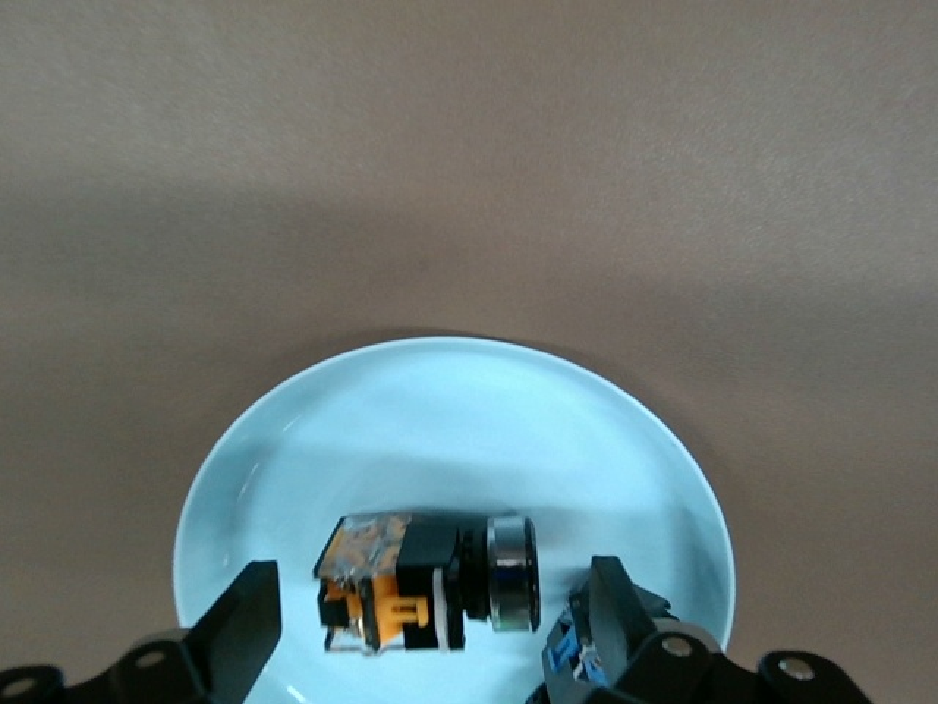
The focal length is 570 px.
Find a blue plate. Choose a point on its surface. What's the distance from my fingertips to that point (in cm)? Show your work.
Where the fingertips would meet: at (437, 573), depth ≈ 16.4 cm
Blue plate: at (460, 424), depth ≈ 18.9 cm
Forward = object depth - fingertip depth = 18.9 - 16.4 = 2.5 cm
Right of the fingertips ≈ 0.6 cm
Down from the fingertips ≈ -4.0 cm
Straight-line distance = sqrt(forward^2 + right^2 + down^2) = sqrt(2.5^2 + 0.6^2 + (-4.0)^2) = 4.8 cm
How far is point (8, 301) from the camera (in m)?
0.185
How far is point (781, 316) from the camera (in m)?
0.179
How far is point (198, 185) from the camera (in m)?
0.174
